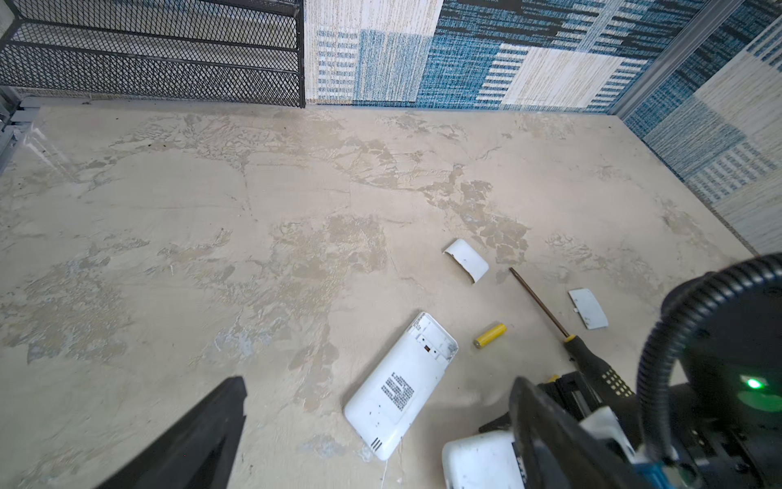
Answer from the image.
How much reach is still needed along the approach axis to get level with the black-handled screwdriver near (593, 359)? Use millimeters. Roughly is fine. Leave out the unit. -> 149
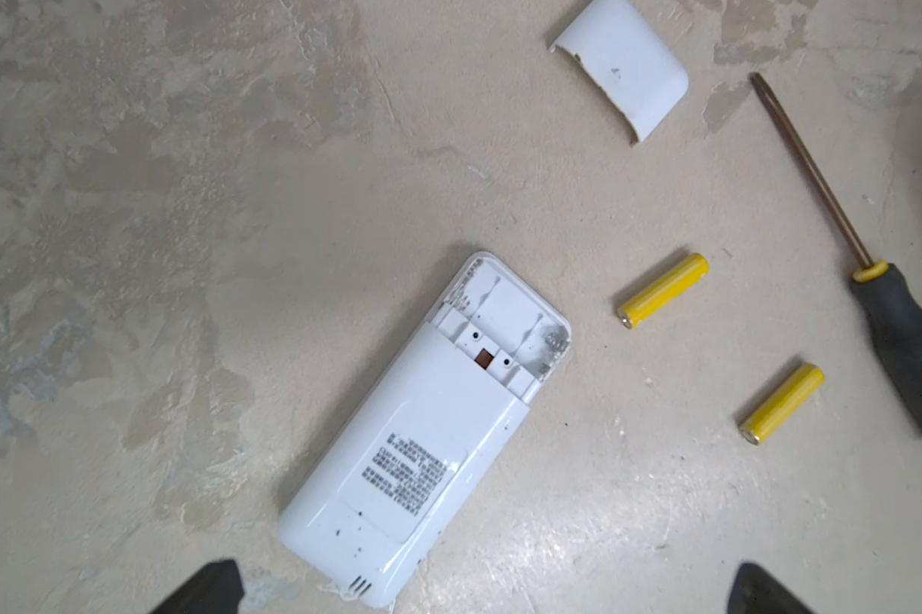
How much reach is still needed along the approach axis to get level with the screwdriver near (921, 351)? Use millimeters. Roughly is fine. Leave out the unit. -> 125
